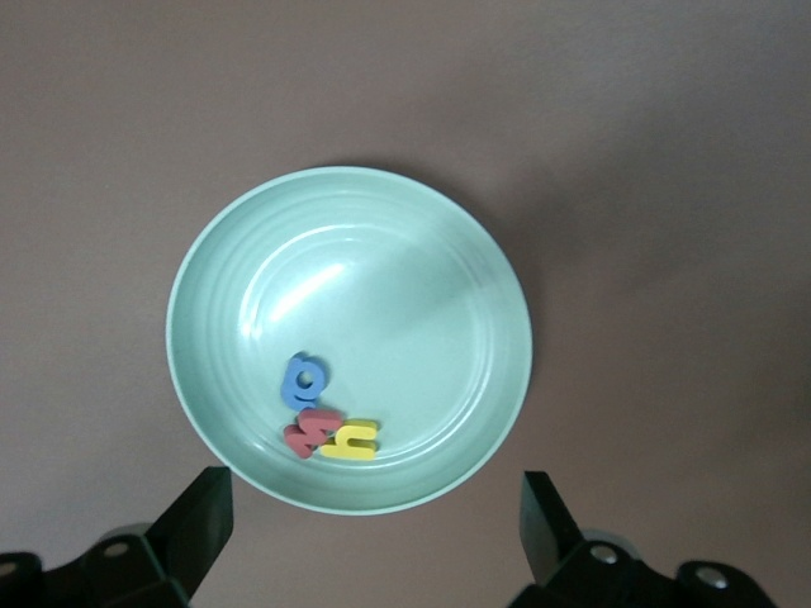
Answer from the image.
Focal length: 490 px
Input: Quick one: is the pale green plate under 40 cm wide?
Output: Yes
Input: In this picture, how far from the camera is the pale green plate?
Output: 27.6 cm
